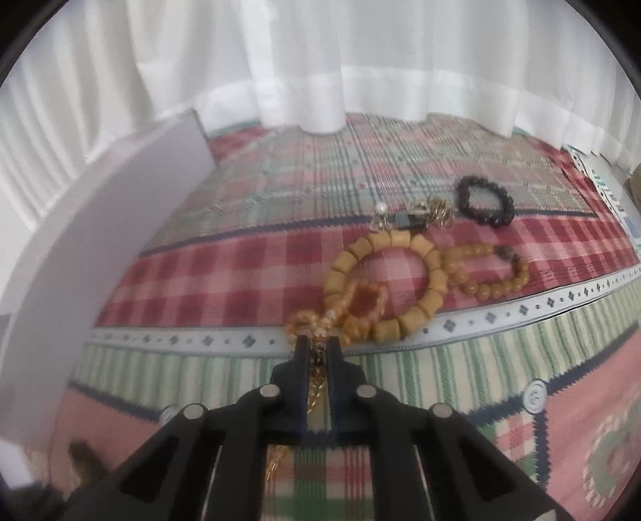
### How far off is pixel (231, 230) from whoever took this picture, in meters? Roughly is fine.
0.22 m

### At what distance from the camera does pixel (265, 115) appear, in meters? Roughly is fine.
0.34 m

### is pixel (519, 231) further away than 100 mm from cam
yep

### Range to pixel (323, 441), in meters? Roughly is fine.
0.12 m

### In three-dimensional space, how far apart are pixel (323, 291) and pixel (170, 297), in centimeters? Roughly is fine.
13 cm

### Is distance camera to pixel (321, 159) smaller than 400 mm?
yep

